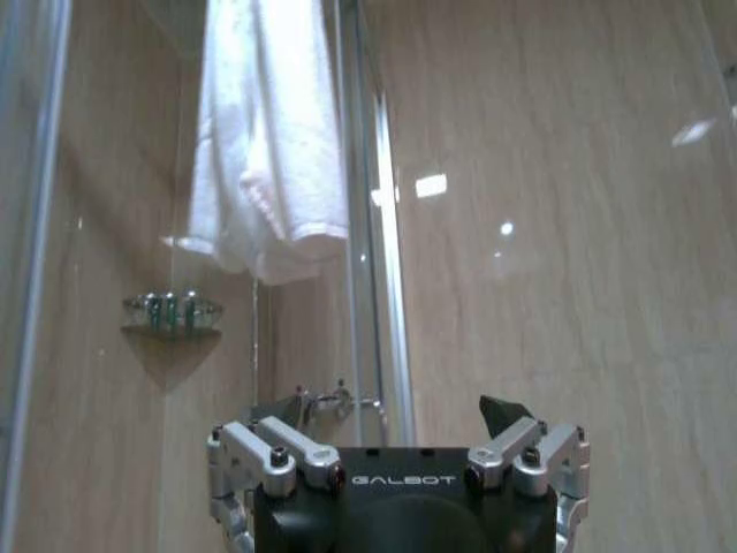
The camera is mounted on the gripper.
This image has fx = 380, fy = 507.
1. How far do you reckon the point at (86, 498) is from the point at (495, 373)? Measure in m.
Approximately 1.17 m
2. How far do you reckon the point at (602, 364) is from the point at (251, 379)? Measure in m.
Approximately 1.09 m
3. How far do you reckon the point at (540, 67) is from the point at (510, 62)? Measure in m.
Approximately 0.10 m
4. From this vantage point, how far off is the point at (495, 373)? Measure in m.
Approximately 1.12 m
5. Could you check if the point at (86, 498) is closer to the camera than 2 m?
Yep
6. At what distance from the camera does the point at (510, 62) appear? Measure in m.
Approximately 1.36 m
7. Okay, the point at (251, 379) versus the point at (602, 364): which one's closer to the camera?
The point at (602, 364)
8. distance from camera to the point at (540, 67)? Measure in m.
Approximately 1.33 m
